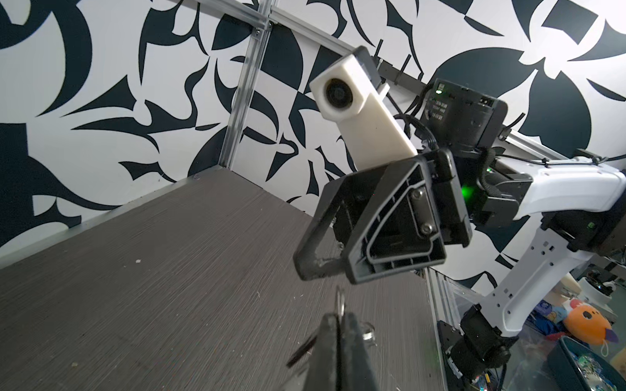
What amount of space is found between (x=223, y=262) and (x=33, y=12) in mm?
423

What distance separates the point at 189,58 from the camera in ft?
1.874

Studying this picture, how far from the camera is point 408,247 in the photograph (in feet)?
0.530

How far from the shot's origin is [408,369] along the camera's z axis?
19.91 inches

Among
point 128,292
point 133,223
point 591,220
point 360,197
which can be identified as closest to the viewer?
point 360,197

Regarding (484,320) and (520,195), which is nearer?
(520,195)

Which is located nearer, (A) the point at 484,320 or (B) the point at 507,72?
(A) the point at 484,320

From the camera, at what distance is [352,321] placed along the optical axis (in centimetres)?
8.7

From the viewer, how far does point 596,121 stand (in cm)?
56.9

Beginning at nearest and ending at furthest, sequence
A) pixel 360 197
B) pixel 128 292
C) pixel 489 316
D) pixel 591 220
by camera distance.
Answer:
pixel 360 197 → pixel 591 220 → pixel 128 292 → pixel 489 316

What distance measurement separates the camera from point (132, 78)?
0.481m

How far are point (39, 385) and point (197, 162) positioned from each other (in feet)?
1.741

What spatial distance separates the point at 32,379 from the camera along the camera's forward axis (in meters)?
0.327

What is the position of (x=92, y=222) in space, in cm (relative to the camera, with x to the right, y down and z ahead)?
(-40.9, 4.6, 52.8)

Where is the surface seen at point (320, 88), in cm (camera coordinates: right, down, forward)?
(0.6, -6.8, 17.0)

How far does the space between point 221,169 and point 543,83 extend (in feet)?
2.953

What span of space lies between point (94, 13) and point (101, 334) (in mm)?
413

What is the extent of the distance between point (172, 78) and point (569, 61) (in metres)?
0.908

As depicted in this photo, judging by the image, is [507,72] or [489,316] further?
[507,72]

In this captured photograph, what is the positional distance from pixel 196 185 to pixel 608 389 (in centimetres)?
112.8

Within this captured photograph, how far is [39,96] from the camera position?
380 millimetres

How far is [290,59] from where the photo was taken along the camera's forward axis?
2.397 feet

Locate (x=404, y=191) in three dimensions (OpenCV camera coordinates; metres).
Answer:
(0.055, -0.002, 0.149)
